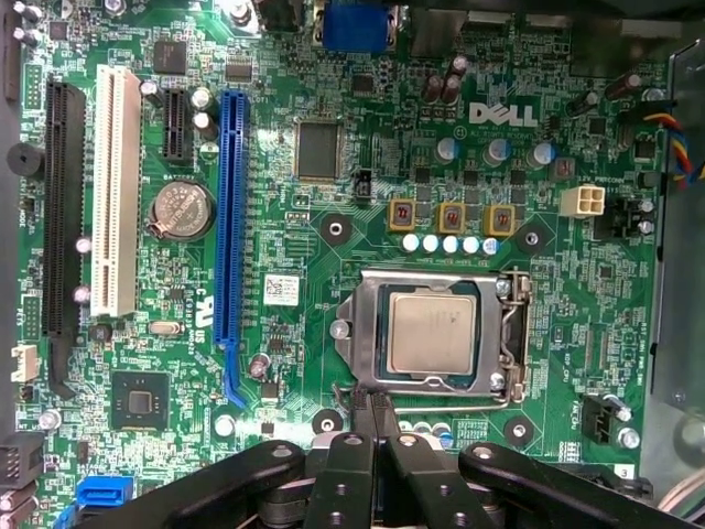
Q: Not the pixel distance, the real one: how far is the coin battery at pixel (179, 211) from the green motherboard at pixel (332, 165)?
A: Approx. 5.8 cm.
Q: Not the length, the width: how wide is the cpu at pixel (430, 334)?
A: Approx. 3.1 cm.
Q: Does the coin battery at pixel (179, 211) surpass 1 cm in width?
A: Yes.
